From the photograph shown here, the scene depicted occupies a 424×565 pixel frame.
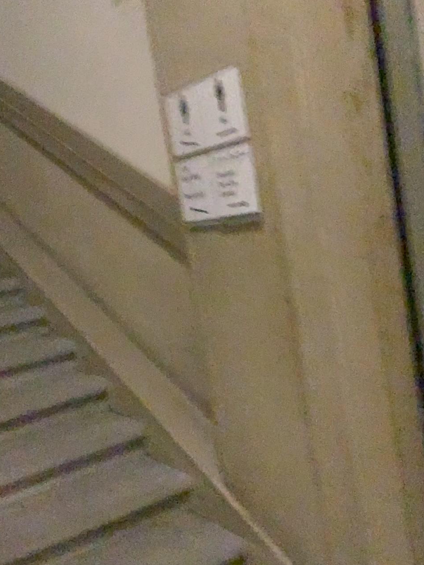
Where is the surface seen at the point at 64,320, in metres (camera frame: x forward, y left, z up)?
(3.46, 0.72, -0.19)

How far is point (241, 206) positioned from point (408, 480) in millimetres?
905

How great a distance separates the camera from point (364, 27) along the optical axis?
1533 millimetres

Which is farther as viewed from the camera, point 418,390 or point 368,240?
point 368,240

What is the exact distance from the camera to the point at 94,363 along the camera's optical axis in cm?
322

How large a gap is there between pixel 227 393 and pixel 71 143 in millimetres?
1561

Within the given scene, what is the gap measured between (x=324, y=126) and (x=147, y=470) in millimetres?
1559

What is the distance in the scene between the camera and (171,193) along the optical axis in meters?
2.48

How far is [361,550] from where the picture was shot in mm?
2196

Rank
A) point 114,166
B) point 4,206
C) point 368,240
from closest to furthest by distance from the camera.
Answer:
point 368,240 < point 114,166 < point 4,206

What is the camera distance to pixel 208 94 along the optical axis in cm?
211

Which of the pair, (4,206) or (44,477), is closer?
(44,477)

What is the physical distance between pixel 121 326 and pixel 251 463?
120 centimetres

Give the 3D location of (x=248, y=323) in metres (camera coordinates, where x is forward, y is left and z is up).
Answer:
(2.18, -0.11, -0.13)

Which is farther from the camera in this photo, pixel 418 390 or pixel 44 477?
pixel 44 477

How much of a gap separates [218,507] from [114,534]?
38cm

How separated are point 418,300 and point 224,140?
0.83 metres

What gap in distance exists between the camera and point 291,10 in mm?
1959

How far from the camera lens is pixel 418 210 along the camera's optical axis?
60.7 inches

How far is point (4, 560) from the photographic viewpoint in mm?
2371

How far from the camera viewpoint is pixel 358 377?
6.80 feet

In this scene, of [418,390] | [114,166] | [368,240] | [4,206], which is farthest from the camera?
[4,206]

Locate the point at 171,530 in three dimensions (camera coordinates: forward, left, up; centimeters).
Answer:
(252, 14, -88)
